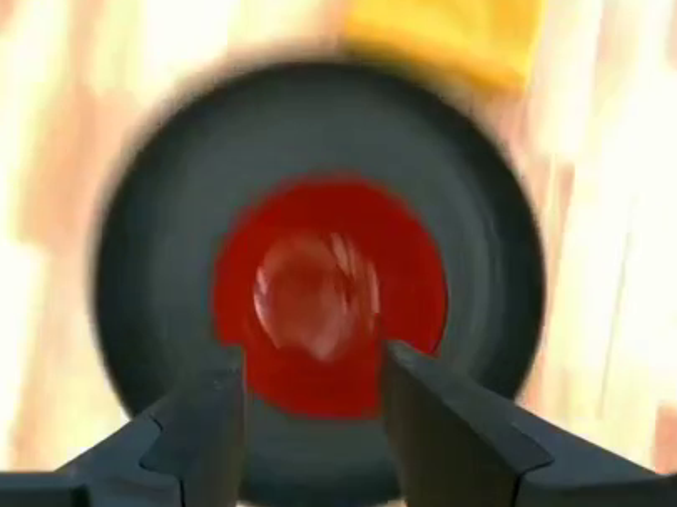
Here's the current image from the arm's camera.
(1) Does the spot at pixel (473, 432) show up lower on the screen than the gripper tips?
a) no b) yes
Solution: b
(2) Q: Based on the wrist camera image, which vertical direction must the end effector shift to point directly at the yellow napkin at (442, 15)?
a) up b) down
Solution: a
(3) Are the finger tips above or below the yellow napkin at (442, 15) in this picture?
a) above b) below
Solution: b
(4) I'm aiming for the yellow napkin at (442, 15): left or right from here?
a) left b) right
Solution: b
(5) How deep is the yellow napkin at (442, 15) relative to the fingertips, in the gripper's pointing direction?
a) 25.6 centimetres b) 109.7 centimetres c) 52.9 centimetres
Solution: a
